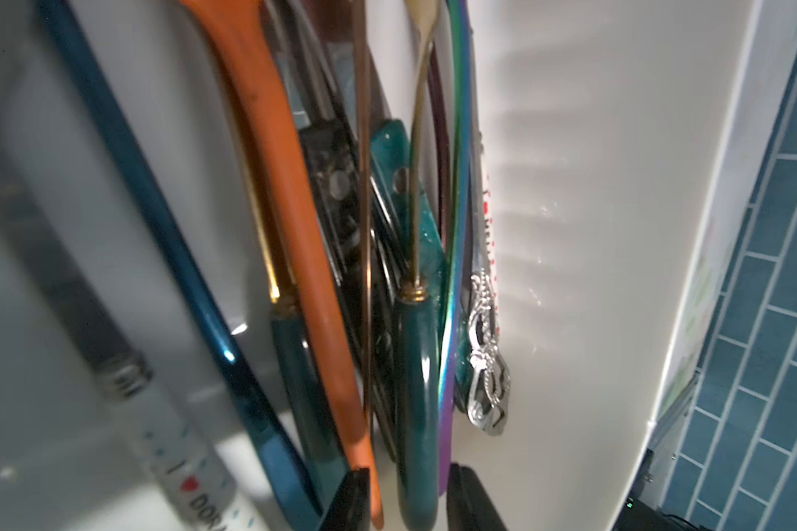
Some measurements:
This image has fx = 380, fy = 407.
Is the storage box at pixel (611,190) beyond where the jaws end up after a 6 centimeters advance along their pointing direction?
Answer:
No.
how far from the ornate silver handle at pixel (486,366) are the gripper tips right now
Answer:
About 5.2 centimeters.
What lateral and vertical jog brings the TCP onto the line toward the storage box at pixel (611,190)?
Answer:
Right 5.9 centimeters / up 5.4 centimeters.
